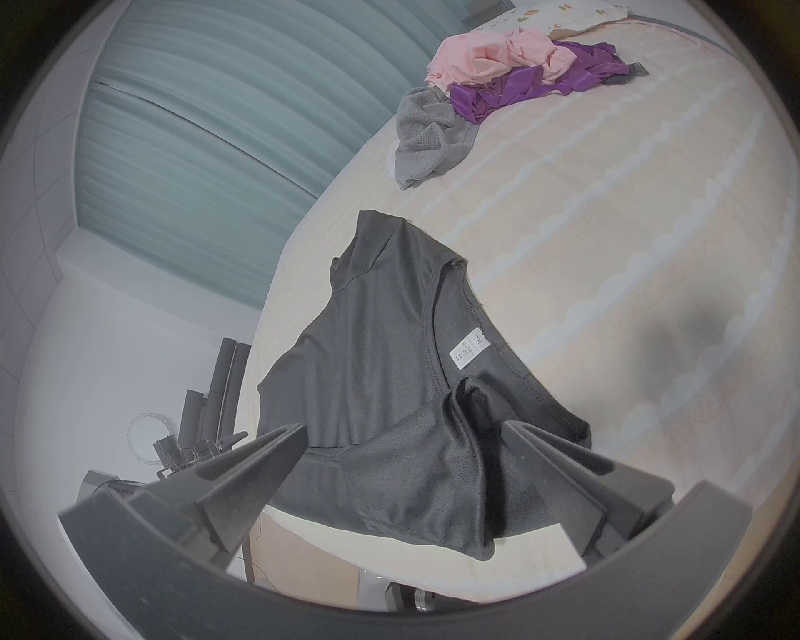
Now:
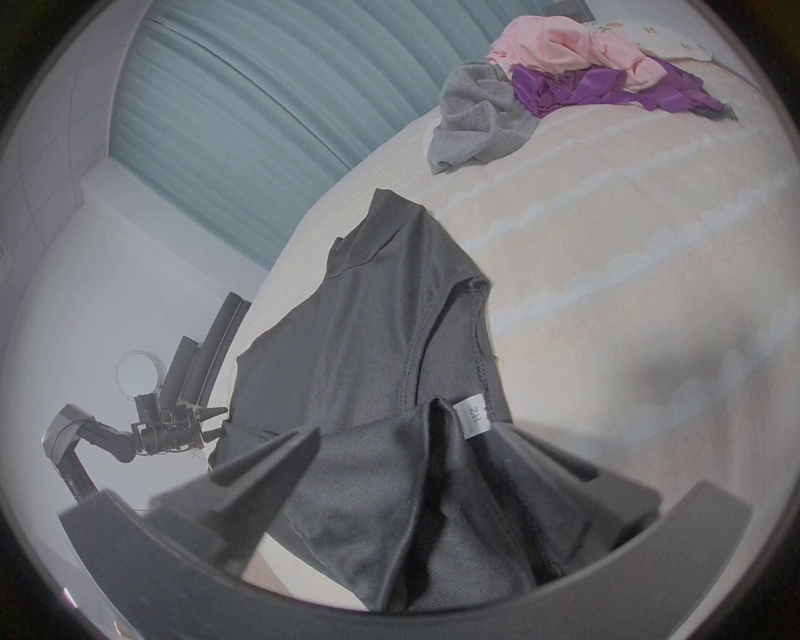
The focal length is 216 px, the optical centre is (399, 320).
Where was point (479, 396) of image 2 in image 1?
[477, 329]
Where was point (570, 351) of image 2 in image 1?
[525, 285]
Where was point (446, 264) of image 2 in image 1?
[432, 255]
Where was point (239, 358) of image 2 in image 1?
[259, 386]
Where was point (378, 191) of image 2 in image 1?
[362, 213]
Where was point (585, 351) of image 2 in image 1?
[534, 282]
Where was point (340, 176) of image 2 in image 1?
[309, 205]
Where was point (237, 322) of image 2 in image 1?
[240, 363]
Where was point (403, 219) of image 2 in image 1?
[390, 230]
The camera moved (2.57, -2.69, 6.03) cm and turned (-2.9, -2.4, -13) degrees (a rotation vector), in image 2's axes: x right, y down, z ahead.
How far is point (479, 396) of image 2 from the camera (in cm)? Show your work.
Same point in image 1: (477, 329)
Lens distortion: small
Corrected for the turn = (477, 329) rotated by (2.9, 2.4, 13) degrees = (484, 337)
Shift in y = 337 - 396 = -59 px
Pixels from centre = 337 - 320 = 17 px
Depth = (focal length * move down - pixels from centre * move ahead) / shift = (216 * (-2.69) - 17 * 6.03) / (-59) = (-581.04 - 102.51) / (-59) = -683.55 / (-59) = 11.6 cm
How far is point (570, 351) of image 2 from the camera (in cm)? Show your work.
Same point in image 1: (525, 285)
Lens distortion: too large to triangulate
Depth: about 9.1 cm
